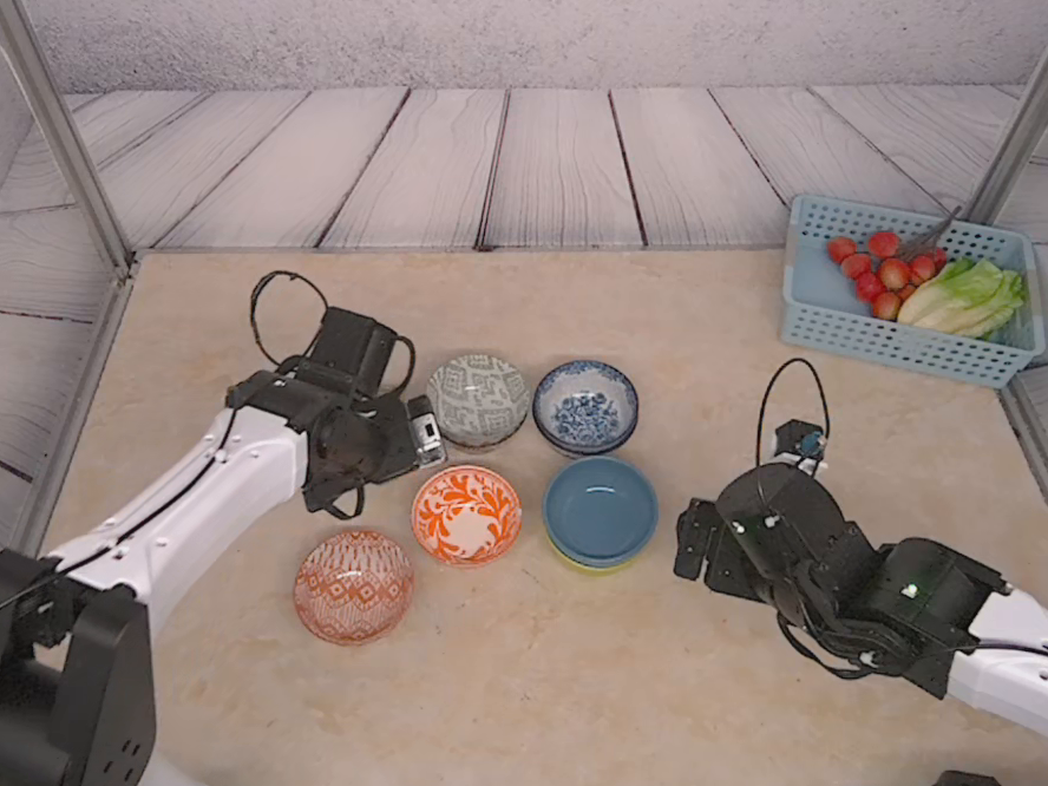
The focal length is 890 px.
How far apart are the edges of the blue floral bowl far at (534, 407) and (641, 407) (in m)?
0.122
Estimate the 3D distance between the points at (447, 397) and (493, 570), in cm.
20.4
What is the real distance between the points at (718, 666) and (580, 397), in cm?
32.3
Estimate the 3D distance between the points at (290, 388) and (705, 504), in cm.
34.2
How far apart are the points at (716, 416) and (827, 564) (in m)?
0.490
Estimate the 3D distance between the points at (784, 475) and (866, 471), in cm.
46.8
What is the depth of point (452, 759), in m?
0.820
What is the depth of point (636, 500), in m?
0.919
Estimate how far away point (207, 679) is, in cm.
86.4
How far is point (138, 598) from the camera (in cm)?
46.2
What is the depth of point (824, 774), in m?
0.811
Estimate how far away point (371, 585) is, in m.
0.914
